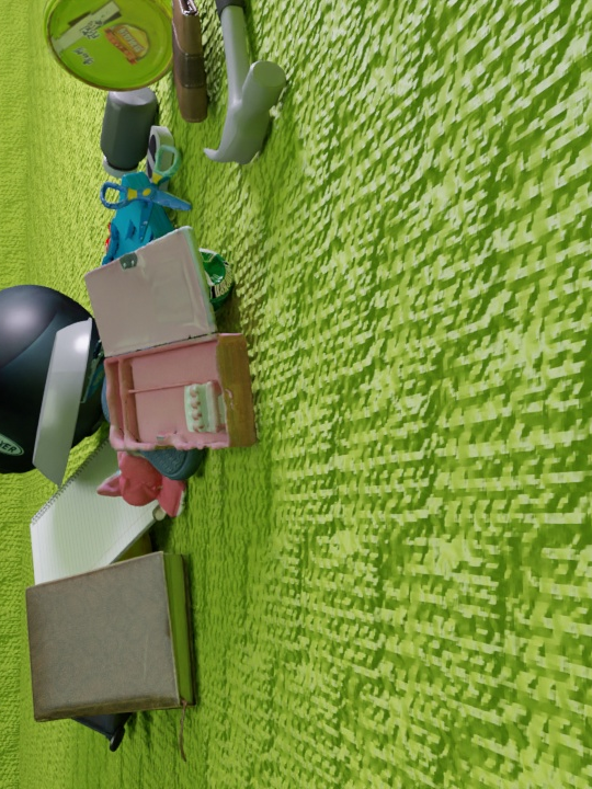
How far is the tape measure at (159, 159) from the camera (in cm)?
110.7
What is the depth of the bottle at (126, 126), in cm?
119.0
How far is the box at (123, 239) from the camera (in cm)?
114.2
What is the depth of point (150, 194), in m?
1.022
